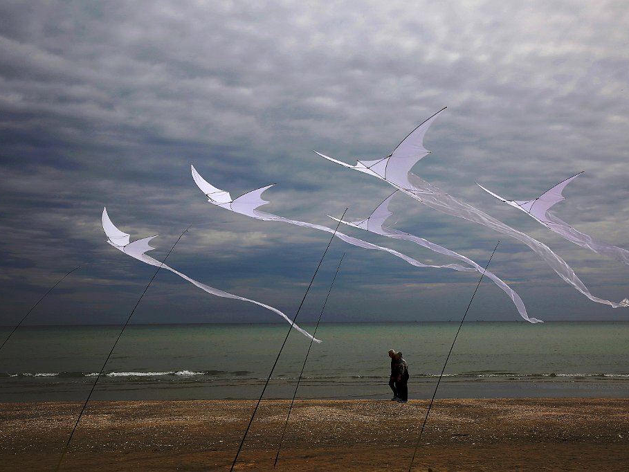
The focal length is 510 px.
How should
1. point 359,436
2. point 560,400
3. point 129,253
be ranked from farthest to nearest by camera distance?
point 560,400
point 359,436
point 129,253

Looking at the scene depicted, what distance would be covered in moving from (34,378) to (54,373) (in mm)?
2770

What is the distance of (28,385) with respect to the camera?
2448cm

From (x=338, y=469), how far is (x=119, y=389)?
677 inches

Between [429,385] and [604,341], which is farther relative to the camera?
[604,341]

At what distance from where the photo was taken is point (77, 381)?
86.2ft

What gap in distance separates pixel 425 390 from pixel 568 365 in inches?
684

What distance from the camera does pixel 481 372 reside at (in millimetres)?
28138

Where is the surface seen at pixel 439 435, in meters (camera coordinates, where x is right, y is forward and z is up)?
(2.62, 10.68, -4.19)

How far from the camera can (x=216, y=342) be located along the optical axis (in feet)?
228

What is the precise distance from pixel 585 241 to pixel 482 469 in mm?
4598

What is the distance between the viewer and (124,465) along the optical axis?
866 cm

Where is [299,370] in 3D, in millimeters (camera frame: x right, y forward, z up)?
(-842, 29962, -7875)

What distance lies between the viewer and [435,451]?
926 cm

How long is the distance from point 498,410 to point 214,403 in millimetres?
8575

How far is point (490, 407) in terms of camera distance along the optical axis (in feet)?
47.1

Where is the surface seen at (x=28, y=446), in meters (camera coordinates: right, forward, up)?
(-5.77, 10.46, -4.24)

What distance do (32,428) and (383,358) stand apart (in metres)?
29.4

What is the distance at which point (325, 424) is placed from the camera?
39.3 ft

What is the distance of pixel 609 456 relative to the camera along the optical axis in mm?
8737

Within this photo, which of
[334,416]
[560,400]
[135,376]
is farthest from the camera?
[135,376]

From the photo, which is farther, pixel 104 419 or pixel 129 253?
pixel 104 419

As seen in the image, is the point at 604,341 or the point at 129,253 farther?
the point at 604,341
